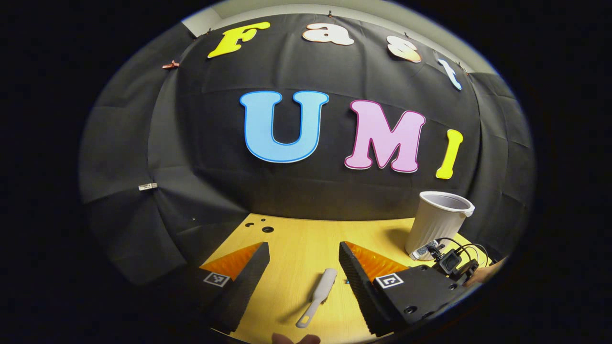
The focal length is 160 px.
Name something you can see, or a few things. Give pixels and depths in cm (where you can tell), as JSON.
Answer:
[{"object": "white ribbed garbage bin", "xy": [440, 224]}, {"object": "broom", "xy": [318, 296]}, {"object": "desktop", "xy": [296, 239], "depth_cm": 56.4}]

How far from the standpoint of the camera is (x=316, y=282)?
0.343 m

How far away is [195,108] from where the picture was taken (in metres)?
0.420

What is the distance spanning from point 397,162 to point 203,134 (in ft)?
2.445

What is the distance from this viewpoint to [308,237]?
581 mm

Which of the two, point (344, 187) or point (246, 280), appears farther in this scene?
point (344, 187)

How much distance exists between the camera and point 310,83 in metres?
0.404

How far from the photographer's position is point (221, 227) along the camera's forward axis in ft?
2.127

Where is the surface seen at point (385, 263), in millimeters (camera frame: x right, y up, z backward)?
(60, -76, -85)

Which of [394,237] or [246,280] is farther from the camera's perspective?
[394,237]

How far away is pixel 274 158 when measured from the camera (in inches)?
19.55

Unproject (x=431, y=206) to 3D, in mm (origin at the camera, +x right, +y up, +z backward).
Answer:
(385, -108, -339)

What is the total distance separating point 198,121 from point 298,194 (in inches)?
20.24

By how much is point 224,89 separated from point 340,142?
18.20 inches

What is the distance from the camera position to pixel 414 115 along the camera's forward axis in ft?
1.399

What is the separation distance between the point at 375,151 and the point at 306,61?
424 mm

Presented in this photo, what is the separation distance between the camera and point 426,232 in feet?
1.142
